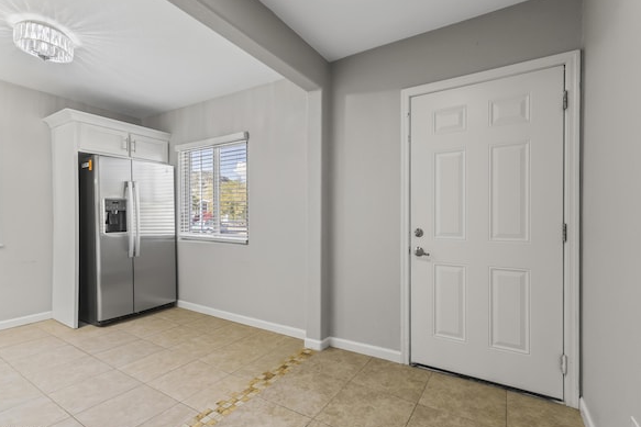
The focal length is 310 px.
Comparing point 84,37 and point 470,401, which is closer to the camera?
point 470,401

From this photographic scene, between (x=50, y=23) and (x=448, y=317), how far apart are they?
355 centimetres

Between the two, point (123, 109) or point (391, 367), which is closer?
point (391, 367)

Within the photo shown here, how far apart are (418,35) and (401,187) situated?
116 cm

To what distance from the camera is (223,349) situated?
2730 mm

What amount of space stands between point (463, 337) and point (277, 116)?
2.56 m

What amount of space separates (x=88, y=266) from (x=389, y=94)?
3.53m

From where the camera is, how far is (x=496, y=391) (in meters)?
2.03

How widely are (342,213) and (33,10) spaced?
2585 mm

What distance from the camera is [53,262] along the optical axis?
3.50 metres

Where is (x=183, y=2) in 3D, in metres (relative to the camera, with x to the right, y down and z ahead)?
(-0.72, -1.10, 1.64)

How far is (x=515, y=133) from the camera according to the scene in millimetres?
2034

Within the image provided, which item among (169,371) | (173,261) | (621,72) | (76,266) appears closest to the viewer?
(621,72)

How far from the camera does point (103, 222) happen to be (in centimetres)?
330

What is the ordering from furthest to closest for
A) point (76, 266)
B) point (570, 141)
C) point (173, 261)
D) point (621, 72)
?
point (173, 261)
point (76, 266)
point (570, 141)
point (621, 72)

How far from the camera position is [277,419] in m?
1.77

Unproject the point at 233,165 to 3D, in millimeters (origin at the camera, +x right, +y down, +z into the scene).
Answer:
(-986, -545, 3536)

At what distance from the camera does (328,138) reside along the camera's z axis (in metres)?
2.78

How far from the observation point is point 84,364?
243 centimetres

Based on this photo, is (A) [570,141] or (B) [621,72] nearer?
(B) [621,72]

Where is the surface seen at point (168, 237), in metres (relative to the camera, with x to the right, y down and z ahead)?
(-1.92, 0.31, 3.93)

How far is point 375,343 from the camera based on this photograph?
101 inches

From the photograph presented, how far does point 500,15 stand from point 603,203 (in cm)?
141
